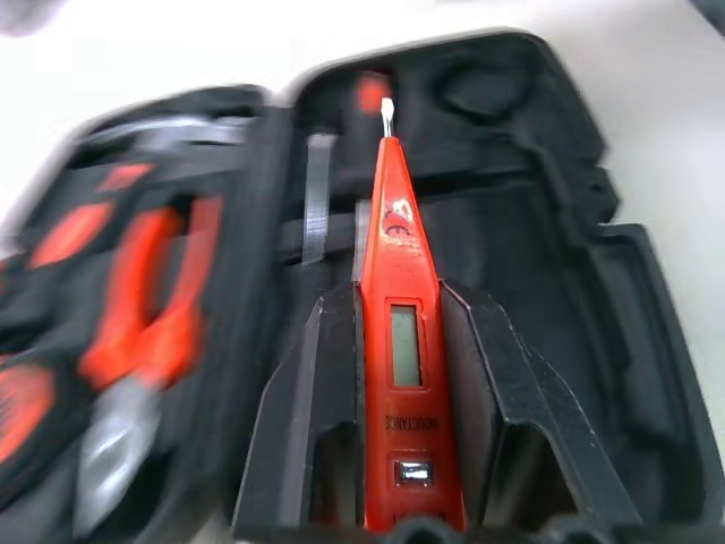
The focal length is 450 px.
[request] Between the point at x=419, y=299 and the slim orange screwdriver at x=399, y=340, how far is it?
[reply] The Euclidean distance from the slim orange screwdriver at x=399, y=340 to the point at x=419, y=299 measures 1.0 cm.
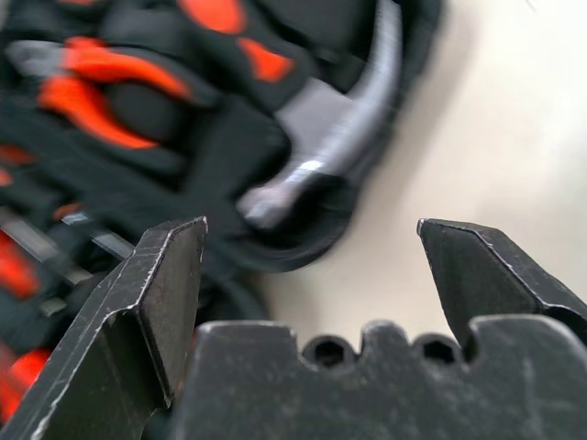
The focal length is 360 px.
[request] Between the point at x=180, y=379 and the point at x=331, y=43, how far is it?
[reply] The Euclidean distance from the point at x=331, y=43 to the point at x=180, y=379 measures 13.9 cm.
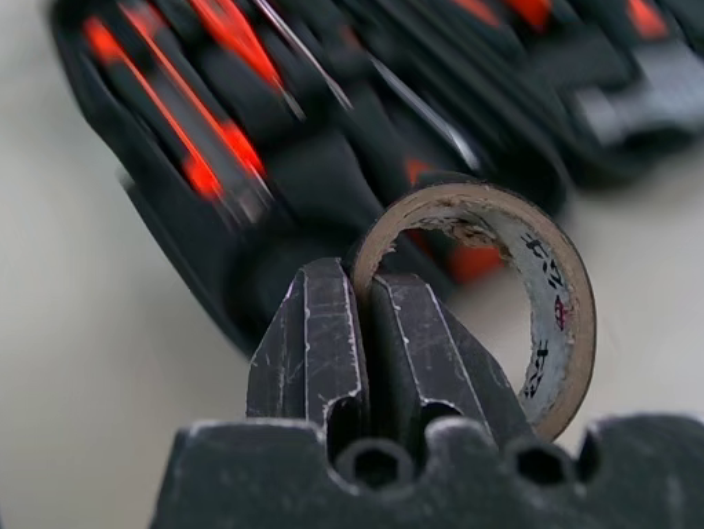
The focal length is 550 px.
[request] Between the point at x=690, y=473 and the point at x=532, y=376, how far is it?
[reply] The Euclidean distance from the point at x=532, y=376 to the point at x=690, y=473 measures 5.3 cm.
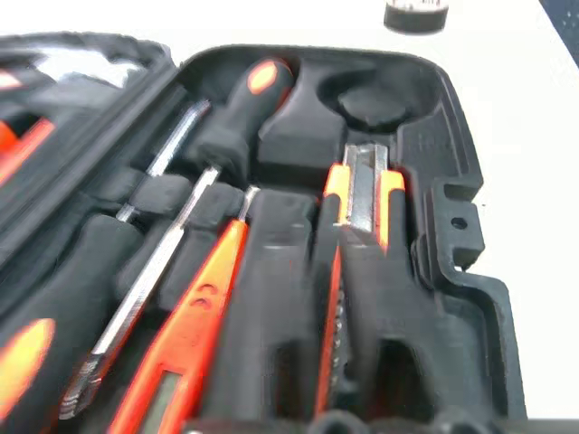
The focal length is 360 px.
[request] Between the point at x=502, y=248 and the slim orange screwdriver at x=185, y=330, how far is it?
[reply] The Euclidean distance from the slim orange screwdriver at x=185, y=330 to the point at x=502, y=248 measures 11.8 cm.
